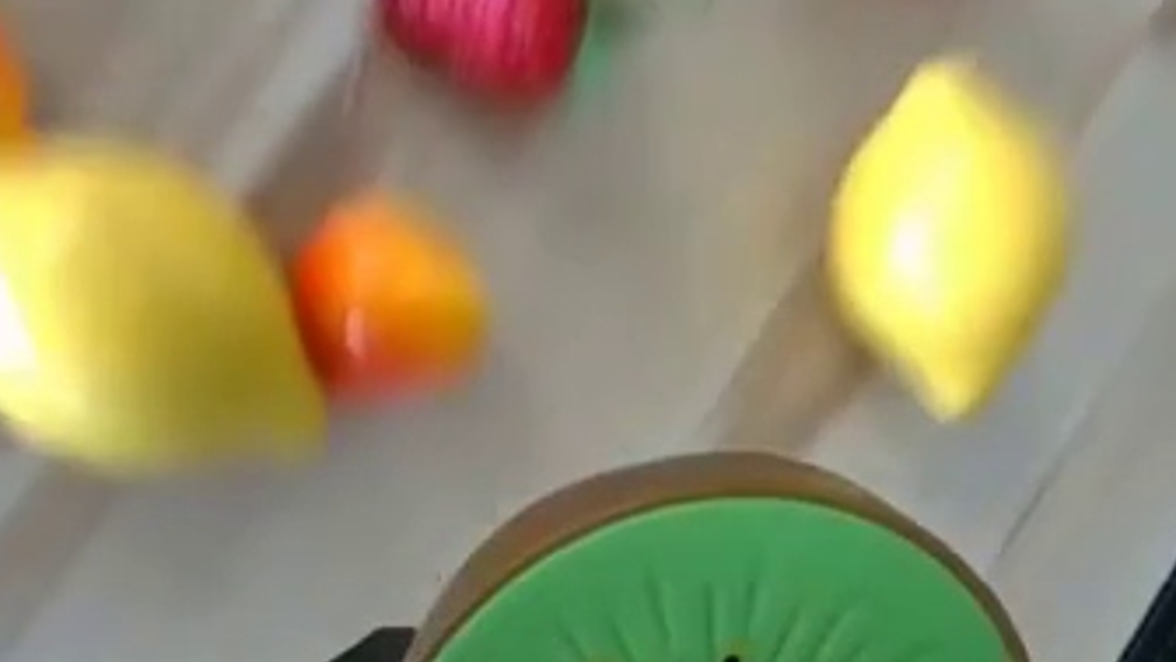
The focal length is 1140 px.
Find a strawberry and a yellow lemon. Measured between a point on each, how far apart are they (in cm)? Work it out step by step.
Strawberry: at (477, 5), depth ≈ 17.8 cm
Yellow lemon: at (99, 267), depth ≈ 14.5 cm
Offset across the image ≈ 6.6 cm
Depth offset = 17.8 - 14.5 = 3.3 cm
Total distance = sqrt(offset across the image^2 + depth offset^2) = sqrt(6.6^2 + 3.3^2) = 7.4 cm
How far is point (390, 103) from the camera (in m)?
0.193
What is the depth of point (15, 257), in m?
0.142
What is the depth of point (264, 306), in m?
0.160
